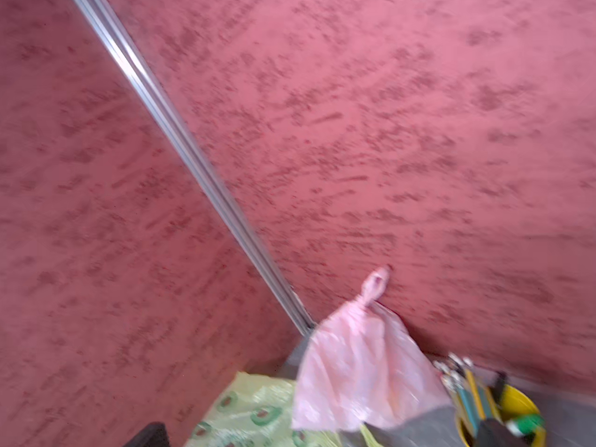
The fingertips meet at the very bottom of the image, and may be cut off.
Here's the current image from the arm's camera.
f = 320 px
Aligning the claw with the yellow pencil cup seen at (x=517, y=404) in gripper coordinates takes 0.256 m to the right and 0.247 m down.
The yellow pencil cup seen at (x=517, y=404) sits 0.422 m from the gripper's fingertips.
